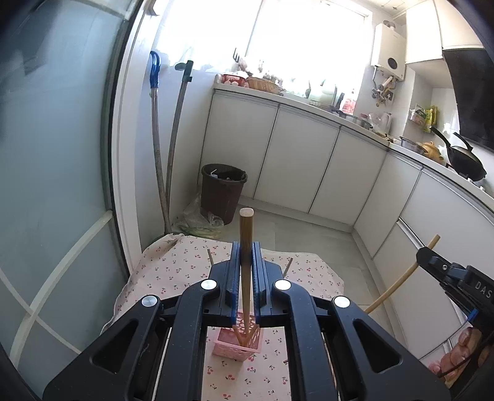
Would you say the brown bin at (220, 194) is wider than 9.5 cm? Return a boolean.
True
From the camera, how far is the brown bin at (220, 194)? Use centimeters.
99.9 cm
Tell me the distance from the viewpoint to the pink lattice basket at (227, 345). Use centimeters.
23.4 cm
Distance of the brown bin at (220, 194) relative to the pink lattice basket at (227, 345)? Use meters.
0.817 m
